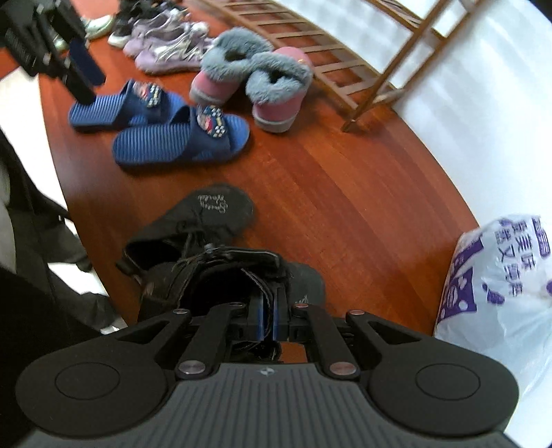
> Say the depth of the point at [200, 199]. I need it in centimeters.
28.5 cm
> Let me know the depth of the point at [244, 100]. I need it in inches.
15.9 in
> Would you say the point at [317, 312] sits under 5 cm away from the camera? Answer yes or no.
no
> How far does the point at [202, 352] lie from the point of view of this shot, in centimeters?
6.0 cm
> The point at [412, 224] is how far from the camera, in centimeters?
41.7 cm
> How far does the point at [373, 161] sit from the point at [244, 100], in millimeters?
260 mm
